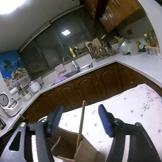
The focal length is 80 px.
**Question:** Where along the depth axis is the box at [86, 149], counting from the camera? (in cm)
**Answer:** 13.0 cm

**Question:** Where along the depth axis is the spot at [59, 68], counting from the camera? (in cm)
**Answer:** 169.0 cm

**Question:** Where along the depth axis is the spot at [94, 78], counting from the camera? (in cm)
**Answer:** 112.8 cm

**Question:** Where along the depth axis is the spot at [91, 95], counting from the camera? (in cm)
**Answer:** 123.0 cm

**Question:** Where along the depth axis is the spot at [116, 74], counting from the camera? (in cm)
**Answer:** 105.6 cm

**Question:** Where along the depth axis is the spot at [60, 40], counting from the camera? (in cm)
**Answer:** 164.6 cm

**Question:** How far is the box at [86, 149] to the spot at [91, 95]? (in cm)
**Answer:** 111.4 cm

